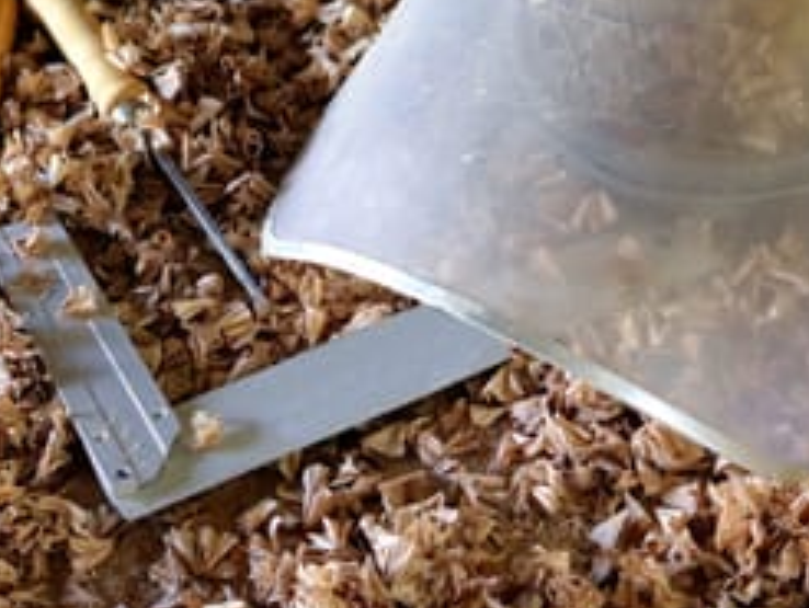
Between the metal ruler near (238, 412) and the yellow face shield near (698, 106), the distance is 26.1 centimetres.
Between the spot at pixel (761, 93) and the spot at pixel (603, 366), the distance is 14.2 centimetres.
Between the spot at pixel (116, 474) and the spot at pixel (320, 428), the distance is 9.7 centimetres.
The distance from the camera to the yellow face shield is 108.5 centimetres.
